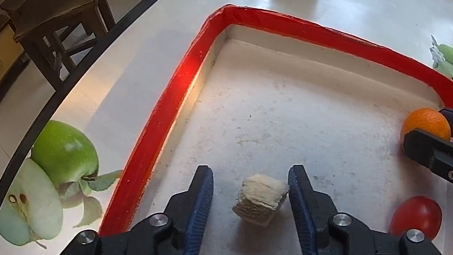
**Suppose an object were set at the exact midpoint of the fruit-printed worktop at pixel column 383, row 32 and the pale cut fruit chunk at pixel column 260, row 199. Would it show up left of the fruit-printed worktop at pixel column 383, row 32 in the image?**
yes

**If the red tomato at pixel column 417, row 216 and the pale cut fruit chunk at pixel column 260, row 199 traded places, would the red tomato at pixel column 417, row 216 end up to the right or left of the pale cut fruit chunk at pixel column 260, row 199?**
left

**To centre the red tomato at pixel column 417, row 216 in the frame, would a left or right pan of the camera help?**
right

**Where should a robot be, left or right of the fruit-printed worktop at pixel column 383, row 32, to pull it away from the side edge of the picture it's nearest?**
left

